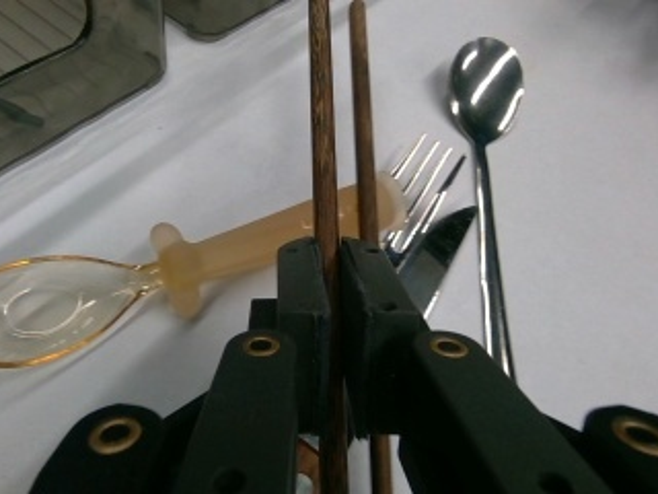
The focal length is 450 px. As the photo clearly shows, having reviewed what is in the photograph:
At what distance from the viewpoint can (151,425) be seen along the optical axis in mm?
54

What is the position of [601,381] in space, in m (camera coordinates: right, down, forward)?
(0.090, 0.045, 0.156)

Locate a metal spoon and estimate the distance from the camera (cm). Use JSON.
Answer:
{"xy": [486, 83], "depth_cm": 20.3}

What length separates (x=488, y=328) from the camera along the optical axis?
6.07 inches

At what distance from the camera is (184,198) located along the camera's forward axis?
0.150 meters

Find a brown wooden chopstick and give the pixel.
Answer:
(321, 124)

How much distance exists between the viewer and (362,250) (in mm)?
97

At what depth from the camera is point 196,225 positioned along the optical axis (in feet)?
0.480

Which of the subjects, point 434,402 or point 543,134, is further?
point 543,134

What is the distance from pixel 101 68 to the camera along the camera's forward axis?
0.144 metres

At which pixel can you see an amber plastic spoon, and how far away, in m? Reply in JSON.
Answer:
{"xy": [58, 305], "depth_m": 0.121}

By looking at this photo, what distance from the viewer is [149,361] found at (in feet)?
0.395

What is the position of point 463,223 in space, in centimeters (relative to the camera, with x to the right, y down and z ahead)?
(5.0, -0.9, 17.1)

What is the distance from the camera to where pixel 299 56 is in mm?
204

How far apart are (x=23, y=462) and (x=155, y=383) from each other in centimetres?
3.5

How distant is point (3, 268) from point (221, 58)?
0.125m

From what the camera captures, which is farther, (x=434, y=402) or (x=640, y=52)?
(x=640, y=52)

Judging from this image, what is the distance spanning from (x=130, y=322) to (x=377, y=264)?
0.077 meters

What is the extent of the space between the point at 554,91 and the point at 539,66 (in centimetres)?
1.9

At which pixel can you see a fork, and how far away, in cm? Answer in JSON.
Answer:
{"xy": [422, 175], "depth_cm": 18.4}

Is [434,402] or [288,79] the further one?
[288,79]
